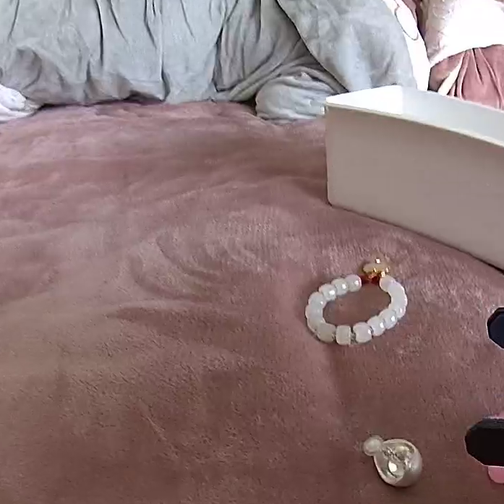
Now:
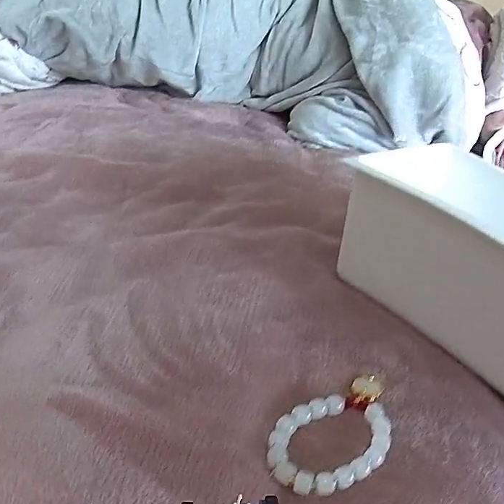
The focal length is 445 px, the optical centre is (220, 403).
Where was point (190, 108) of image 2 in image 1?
[164, 110]
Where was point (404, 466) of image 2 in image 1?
[423, 314]
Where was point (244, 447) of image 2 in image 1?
[287, 318]
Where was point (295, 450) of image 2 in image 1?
[329, 315]
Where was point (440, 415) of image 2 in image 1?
[443, 279]
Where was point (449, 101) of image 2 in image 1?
[394, 57]
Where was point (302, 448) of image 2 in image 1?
[335, 314]
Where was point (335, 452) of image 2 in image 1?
[363, 313]
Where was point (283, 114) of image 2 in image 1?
[249, 101]
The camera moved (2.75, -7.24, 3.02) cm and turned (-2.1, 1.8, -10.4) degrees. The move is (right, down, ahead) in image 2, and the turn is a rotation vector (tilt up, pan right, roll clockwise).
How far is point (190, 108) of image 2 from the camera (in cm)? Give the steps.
Match in image 1: (164, 110)
Lens distortion: too large to triangulate
Depth by eye ≈ 61.1 cm
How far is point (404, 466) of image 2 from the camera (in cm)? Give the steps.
Match in image 1: (423, 314)
Lens distortion: too large to triangulate
Depth by eye ≈ 21.5 cm
